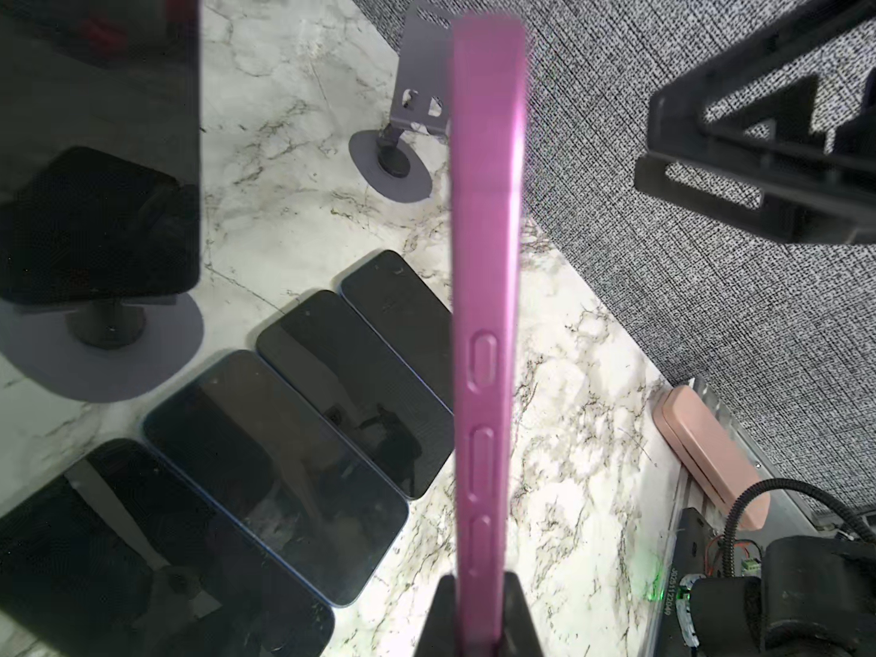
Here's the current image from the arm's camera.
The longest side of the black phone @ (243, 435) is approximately 14.5 cm.
